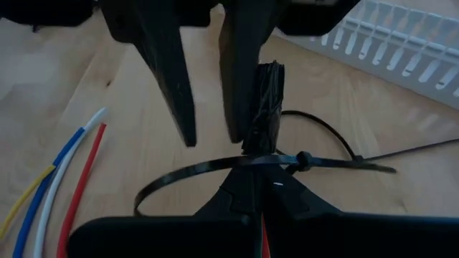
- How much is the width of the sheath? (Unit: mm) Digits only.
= 13
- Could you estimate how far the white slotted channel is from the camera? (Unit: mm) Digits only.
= 206
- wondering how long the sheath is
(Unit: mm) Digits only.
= 41
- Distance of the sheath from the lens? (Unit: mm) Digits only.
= 103
